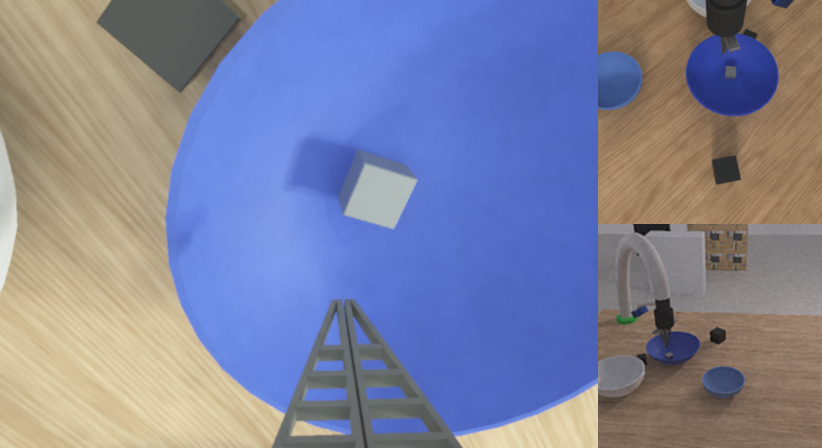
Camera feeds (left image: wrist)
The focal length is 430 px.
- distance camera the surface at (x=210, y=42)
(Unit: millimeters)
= 127
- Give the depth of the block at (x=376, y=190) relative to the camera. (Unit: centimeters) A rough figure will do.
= 16
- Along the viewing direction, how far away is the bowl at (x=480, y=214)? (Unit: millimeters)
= 187
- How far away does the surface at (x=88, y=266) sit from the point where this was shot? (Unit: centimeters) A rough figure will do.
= 20
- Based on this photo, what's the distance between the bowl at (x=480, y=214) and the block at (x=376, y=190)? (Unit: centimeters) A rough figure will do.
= 6
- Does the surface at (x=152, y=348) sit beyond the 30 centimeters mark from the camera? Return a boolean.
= False
